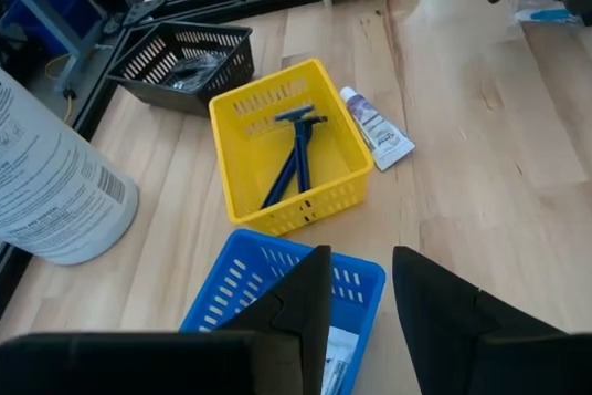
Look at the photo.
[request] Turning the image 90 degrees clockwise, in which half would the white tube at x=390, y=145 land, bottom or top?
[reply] Bottom
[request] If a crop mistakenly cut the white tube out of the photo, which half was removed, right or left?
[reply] Right
